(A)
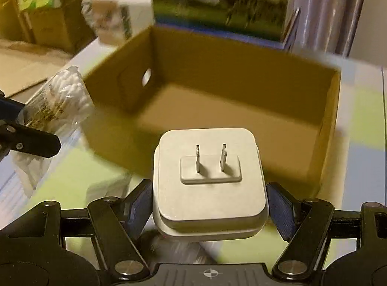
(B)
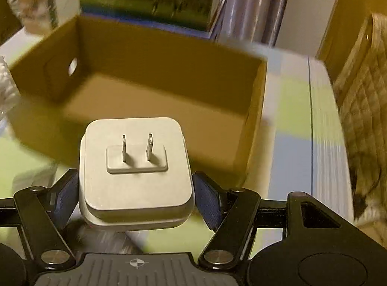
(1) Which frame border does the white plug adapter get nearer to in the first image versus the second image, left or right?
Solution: right
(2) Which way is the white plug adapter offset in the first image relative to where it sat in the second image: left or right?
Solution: right
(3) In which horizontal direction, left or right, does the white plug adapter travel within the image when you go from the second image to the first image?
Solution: right
